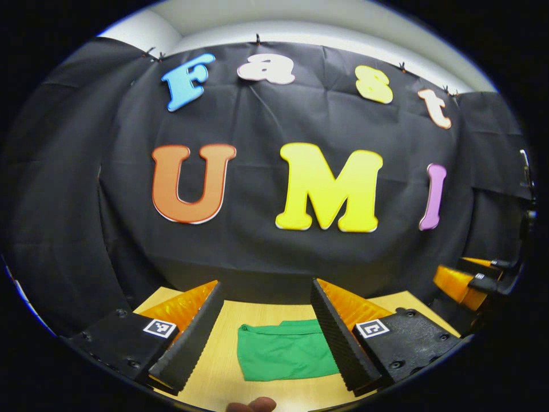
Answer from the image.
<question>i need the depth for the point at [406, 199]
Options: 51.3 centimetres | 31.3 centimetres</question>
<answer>51.3 centimetres</answer>
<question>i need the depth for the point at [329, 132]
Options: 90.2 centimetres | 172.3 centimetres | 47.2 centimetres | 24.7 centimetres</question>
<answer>47.2 centimetres</answer>
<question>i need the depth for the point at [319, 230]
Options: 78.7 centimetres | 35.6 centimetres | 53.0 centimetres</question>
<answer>53.0 centimetres</answer>
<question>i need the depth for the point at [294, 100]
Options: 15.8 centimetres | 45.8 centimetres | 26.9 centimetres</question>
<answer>45.8 centimetres</answer>
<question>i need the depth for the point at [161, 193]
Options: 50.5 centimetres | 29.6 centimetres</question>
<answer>50.5 centimetres</answer>
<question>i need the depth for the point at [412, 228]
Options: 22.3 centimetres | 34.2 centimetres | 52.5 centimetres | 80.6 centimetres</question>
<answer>52.5 centimetres</answer>
